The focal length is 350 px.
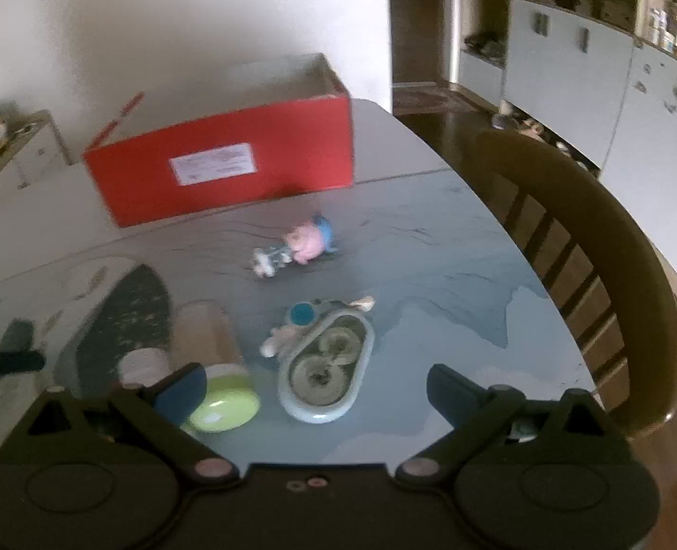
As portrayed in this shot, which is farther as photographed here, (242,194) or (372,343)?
(242,194)

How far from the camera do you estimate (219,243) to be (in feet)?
1.05

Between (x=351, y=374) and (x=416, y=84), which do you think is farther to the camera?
(x=416, y=84)

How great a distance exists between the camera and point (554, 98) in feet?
5.30

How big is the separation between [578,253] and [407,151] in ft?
4.42

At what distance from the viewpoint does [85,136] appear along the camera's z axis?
98.3cm

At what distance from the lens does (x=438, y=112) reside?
2.31m

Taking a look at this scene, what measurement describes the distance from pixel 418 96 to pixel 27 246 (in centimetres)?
274.7

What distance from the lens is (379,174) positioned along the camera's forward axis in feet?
1.26

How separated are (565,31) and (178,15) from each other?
1.91 metres

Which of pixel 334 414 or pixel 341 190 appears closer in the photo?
pixel 334 414

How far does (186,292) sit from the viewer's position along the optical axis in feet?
0.93

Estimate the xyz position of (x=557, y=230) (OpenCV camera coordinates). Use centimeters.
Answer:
(103.4, -21.5, 142.0)

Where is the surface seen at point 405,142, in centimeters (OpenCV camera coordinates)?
(9.1, -17.7, 43.9)

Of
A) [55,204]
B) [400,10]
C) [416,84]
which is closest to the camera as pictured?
[55,204]

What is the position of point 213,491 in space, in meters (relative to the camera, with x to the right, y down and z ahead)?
(-0.020, 0.036, 0.048)

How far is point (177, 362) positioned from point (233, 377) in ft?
0.15

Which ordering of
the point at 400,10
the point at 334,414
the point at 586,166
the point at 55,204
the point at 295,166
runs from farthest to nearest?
the point at 400,10, the point at 586,166, the point at 55,204, the point at 295,166, the point at 334,414

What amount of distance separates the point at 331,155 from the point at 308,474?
320 mm

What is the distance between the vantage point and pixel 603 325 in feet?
1.03

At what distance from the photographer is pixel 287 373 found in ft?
0.66

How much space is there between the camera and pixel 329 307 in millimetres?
251

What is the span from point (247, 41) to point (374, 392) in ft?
3.84
